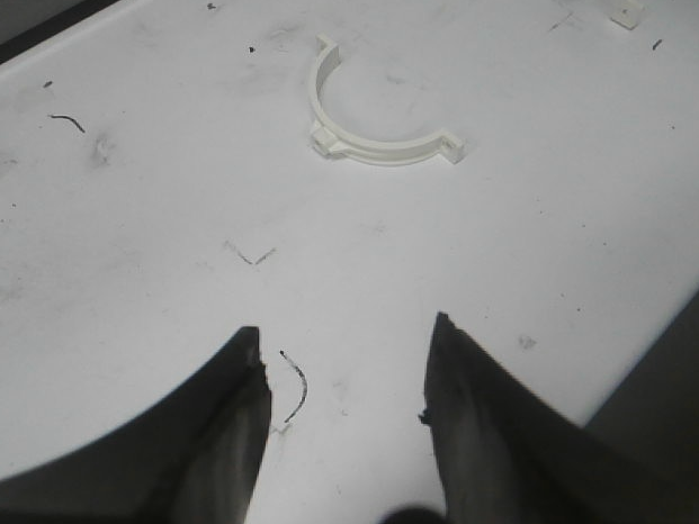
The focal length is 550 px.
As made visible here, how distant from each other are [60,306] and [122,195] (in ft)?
0.282

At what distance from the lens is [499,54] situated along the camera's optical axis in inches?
17.55

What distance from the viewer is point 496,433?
0.083 meters

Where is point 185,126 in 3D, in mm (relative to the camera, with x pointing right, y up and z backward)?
(-124, 102, -414)

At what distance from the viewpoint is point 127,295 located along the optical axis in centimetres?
35.5

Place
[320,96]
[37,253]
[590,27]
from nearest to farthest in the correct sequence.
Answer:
[37,253], [320,96], [590,27]

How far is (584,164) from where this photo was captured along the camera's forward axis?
1.305 feet

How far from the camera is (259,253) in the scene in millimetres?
367

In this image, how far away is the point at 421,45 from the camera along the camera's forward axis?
17.72 inches

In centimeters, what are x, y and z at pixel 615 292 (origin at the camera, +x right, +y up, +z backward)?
(16.9, -2.0, -35.4)

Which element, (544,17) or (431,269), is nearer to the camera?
(431,269)

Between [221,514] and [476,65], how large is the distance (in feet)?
1.387

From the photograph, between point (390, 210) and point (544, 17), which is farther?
point (544, 17)

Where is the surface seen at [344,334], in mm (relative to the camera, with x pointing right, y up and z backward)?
(-3, -45, -343)

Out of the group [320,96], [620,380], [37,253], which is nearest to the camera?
[620,380]

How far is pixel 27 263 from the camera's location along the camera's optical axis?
1.198 feet

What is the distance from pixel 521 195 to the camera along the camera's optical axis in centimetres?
38.6

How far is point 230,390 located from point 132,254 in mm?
304

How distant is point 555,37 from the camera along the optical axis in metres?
0.453

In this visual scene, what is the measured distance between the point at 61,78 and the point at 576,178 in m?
0.401

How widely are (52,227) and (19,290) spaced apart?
0.047 meters

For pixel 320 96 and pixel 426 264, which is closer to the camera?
pixel 426 264

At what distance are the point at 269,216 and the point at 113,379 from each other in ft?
0.458
